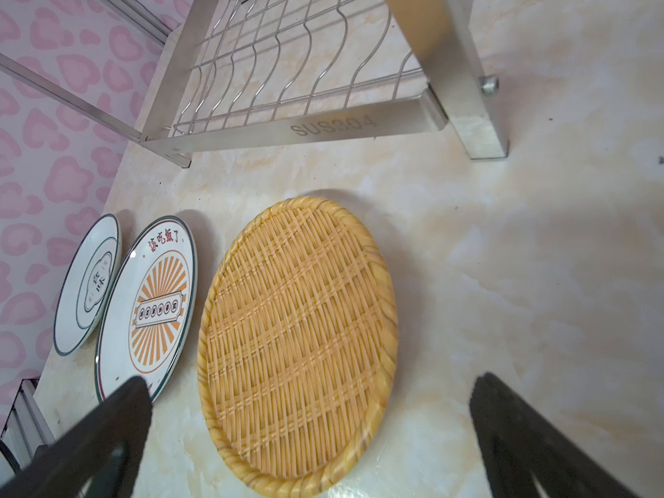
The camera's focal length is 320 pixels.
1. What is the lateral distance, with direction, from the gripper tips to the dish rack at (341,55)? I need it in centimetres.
3.0 cm right
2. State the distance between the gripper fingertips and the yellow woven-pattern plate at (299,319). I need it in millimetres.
140 mm
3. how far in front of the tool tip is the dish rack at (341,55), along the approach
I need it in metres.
0.279 m
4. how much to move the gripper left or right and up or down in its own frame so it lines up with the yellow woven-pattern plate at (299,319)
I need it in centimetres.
0.7 cm left; 8.3 cm down
